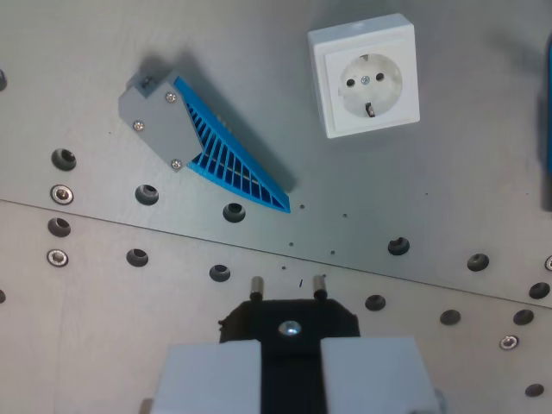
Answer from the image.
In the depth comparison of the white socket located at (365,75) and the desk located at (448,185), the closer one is the white socket.
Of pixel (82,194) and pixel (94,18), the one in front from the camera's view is pixel (94,18).
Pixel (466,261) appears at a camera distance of 45 centimetres.
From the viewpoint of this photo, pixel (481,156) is 40 centimetres away.
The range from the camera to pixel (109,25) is 36 centimetres.
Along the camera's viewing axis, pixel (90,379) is 51 centimetres out.
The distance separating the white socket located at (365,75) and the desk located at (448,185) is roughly 13 centimetres.
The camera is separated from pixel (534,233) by 43 centimetres.
